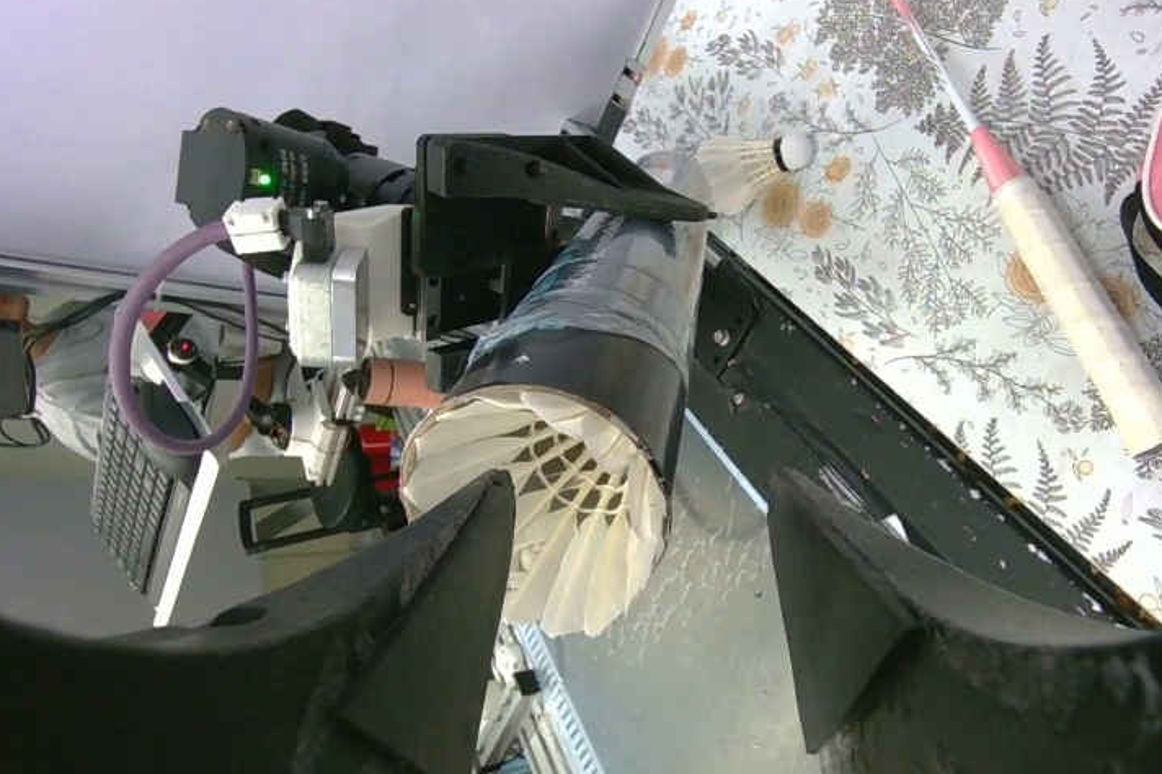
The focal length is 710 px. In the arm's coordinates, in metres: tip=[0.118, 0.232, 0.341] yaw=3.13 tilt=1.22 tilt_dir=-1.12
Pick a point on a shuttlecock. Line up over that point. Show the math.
Shuttlecock: pixel (575, 513)
Going straight down, the gripper lands at: (1158, 474)
Offset right in the image ≈ -0.035 m
Offset up in the image ≈ -0.008 m
Image right, in the arm's axes = (cos(yaw), sin(yaw)) = (cos(3.13), sin(3.13)) = (-1.000, 0.012)
Image up, in the arm's axes = (-sin(yaw), cos(yaw)) = (-0.012, -1.000)
Move = offset right × image right + offset up × image up = -0.035 × (-1.000, 0.012) + (-0.008) × (-0.012, -1.000) = (0.035, 0.008) m
New position = tip + move = (0.118, 0.232) + (0.035, 0.008) = (0.153, 0.240) m
Distance to move = √(0.035² + 0.008²) = 0.036 m
Lined up to begin with (within 0.02 m)? 0.036 ≥ 0.02, so no
